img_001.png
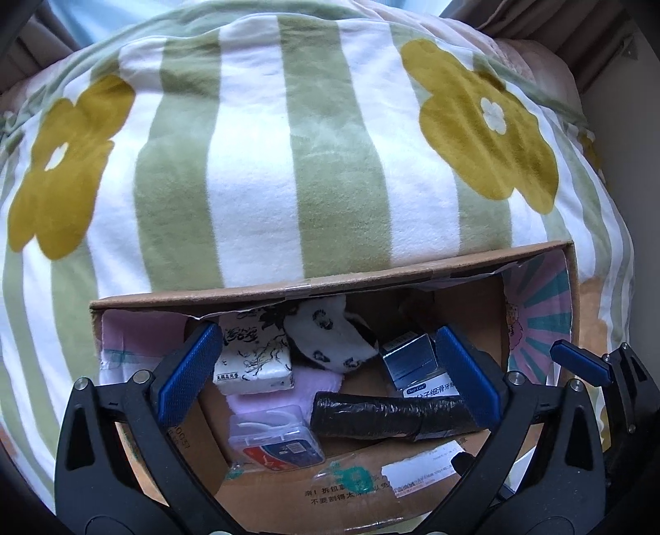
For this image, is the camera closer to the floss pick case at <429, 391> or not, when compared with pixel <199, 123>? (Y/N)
Y

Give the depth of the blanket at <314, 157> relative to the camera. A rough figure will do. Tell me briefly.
Approximately 191mm.

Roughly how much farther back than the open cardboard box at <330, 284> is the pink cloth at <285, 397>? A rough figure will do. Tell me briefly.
Around 46mm, I think.

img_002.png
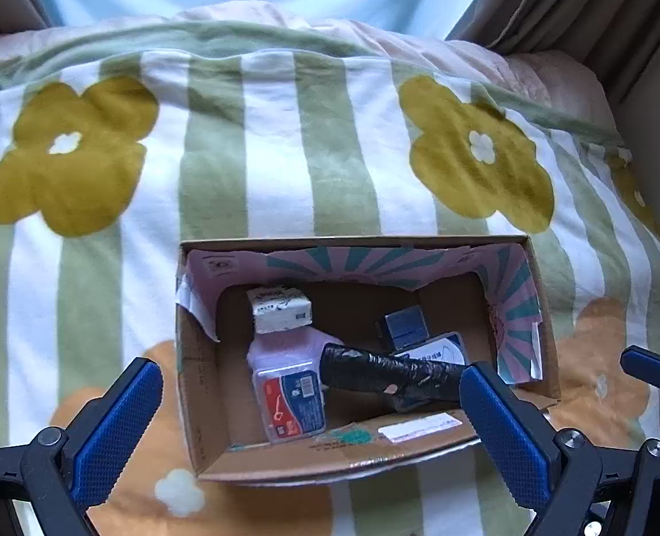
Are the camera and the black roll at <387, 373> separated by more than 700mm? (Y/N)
N

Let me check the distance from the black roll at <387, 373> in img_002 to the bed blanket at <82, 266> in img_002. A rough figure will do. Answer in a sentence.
It comes to 312mm.

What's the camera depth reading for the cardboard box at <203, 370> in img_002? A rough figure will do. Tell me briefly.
Looks like 265mm.

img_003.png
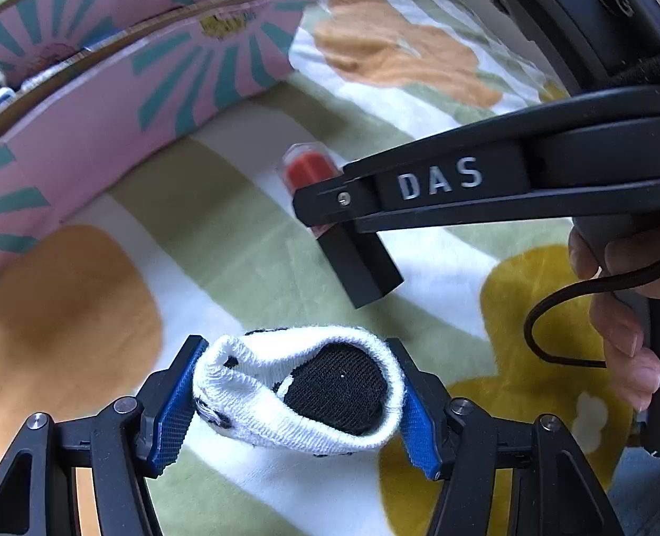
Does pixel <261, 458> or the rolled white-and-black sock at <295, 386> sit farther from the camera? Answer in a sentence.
Pixel <261, 458>, it's more distant.

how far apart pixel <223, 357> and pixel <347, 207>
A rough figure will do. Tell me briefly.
Roughly 63mm in a straight line.

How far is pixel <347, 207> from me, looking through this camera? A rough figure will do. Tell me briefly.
Somewhere near 110mm.

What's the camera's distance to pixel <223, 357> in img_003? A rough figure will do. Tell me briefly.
Approximately 83mm.

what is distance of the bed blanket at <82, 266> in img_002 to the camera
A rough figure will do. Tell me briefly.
Looks like 295mm.

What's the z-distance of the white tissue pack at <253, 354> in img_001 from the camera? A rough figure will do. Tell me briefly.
133mm or so.

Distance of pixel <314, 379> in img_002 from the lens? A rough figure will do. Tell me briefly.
275mm from the camera.

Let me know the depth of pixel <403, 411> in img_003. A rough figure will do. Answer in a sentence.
I'd estimate 87mm.

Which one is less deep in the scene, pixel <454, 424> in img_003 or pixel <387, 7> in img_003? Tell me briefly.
Pixel <454, 424> in img_003, by the look of it.

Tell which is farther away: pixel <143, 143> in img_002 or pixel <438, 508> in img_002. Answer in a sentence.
Pixel <143, 143> in img_002 is further.

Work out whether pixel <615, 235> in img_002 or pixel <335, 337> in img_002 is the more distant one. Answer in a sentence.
Pixel <615, 235> in img_002 is the more distant one.

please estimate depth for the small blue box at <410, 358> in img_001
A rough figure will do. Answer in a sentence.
The camera is 167mm from the small blue box at <410, 358> in img_001.

